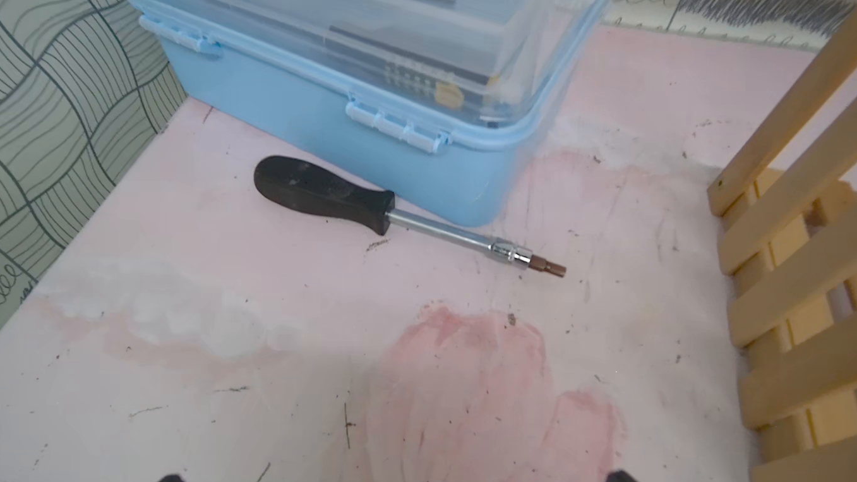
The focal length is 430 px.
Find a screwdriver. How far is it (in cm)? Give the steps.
Location: (304, 187)
Opposite edges: (254, 170), (564, 274)
Size in pixels = √((564 - 254)² + (274 - 170)²) = 327 px
True size ≈ 17.9 cm
Distance from the camera = focal length · true size / size in pixels = 430 · 17.9 / 327 = 23.5 cm
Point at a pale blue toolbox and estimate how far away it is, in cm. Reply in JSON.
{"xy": [384, 42], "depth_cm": 19.9}
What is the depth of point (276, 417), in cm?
19.2
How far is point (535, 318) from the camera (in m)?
0.214
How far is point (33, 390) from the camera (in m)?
0.201
